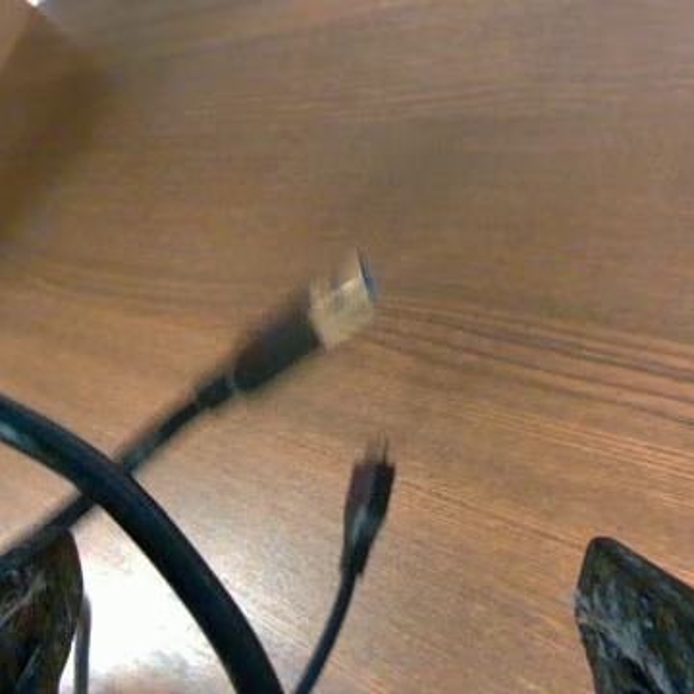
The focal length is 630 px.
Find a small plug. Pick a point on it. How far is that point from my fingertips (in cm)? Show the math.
Where the fingertips would meet: pixel (333, 574), depth ~ 9.5 cm
Small plug: pixel (371, 484), depth ~ 35.4 cm
Ahead = object depth - fingertip depth = 35.4 - 9.5 = 25.9 cm
Right of the fingertips ~ 2.1 cm
Down from the fingertips ~ 4.4 cm
Distance = sqrt(ahead**2 + right**2 + down**2) = sqrt(25.9**2 + 2.1**2 + 4.4**2) = 26.4 cm
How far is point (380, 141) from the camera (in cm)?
44.1
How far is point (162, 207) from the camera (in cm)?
56.0
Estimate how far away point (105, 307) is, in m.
0.56
